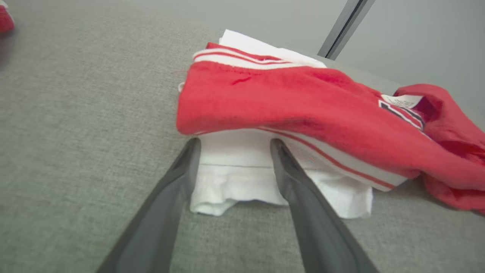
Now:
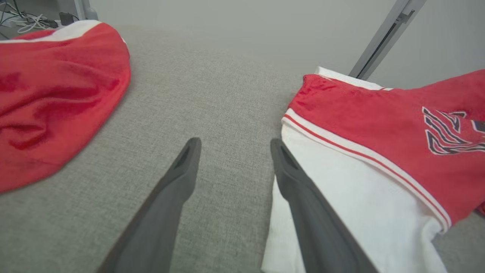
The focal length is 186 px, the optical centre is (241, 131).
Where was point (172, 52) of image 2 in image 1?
[85, 18]
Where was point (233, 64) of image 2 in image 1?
[169, 31]
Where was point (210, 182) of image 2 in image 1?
[77, 204]
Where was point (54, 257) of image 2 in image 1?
out of view
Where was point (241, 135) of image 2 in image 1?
[149, 125]
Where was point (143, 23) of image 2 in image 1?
out of view
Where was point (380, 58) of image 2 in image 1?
[355, 28]
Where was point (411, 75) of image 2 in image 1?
[387, 47]
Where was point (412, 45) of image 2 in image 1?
[388, 13]
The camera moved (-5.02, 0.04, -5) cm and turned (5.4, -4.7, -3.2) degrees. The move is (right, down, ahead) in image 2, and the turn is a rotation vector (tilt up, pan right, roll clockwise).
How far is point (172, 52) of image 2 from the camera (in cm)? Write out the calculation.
Same point in image 1: (85, 18)
Lens distortion: too large to triangulate
Depth by eye ≈ 28.1 cm
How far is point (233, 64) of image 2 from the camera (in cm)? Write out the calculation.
Same point in image 1: (169, 31)
Lens distortion: small
Corrected for the turn = (169, 31) rotated by (-5.4, 4.7, 3.2) degrees = (194, 52)
Disparity in x = 194 − 233 = -39 px
Pixels from centre = 194 − 241 = -47 px
Depth = (focal length × move right − pixels from centre × move ahead) / disparity = (186 × (-5.02) − (-47) × (-5)) / (-39) = (-933.72 − 235) / (-39) = -1168.72 / (-39) = 30.0 cm
